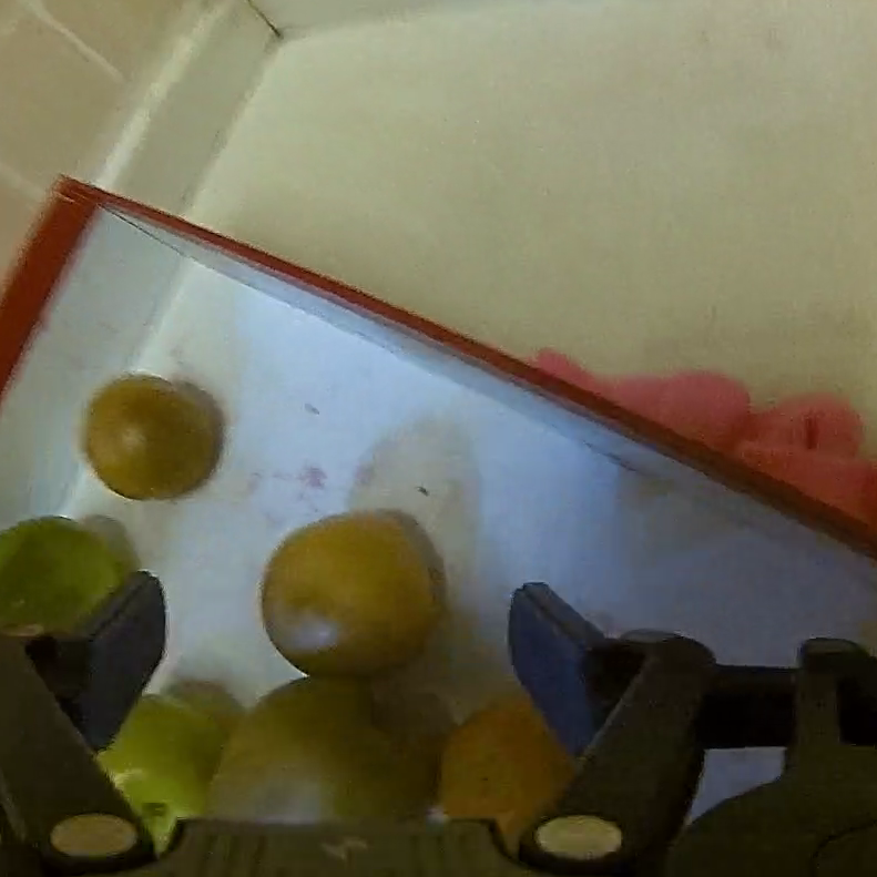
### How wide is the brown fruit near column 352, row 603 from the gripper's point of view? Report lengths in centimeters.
4.4

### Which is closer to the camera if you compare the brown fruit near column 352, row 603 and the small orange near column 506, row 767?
small orange

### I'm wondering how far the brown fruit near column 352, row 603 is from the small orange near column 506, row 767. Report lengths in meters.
0.054

